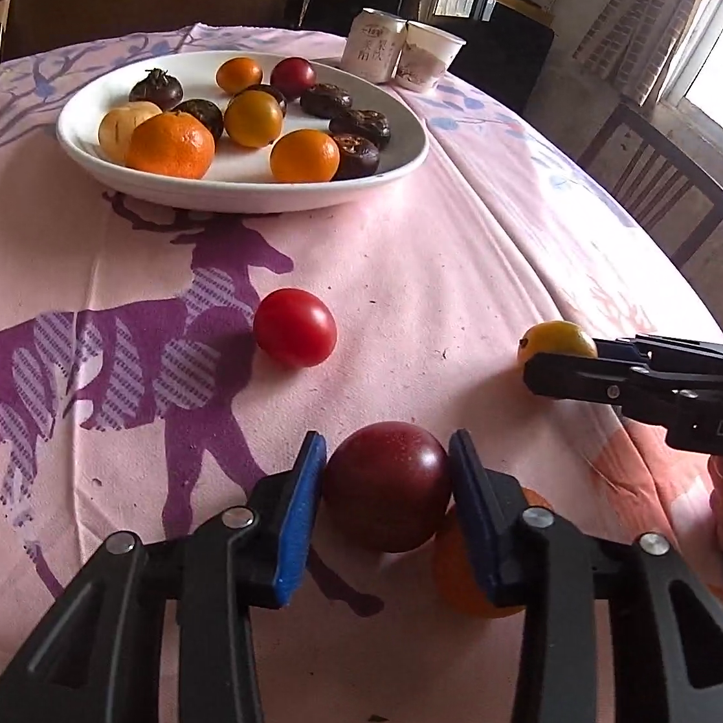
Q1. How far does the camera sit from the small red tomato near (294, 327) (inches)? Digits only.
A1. 5.4

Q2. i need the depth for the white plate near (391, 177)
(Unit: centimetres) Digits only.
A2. 19.2

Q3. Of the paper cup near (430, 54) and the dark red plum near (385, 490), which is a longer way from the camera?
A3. paper cup

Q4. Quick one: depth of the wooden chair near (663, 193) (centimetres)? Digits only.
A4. 70.6

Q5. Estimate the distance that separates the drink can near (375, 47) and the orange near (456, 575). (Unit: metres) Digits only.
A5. 0.476

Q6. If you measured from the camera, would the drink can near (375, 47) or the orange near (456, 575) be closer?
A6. orange

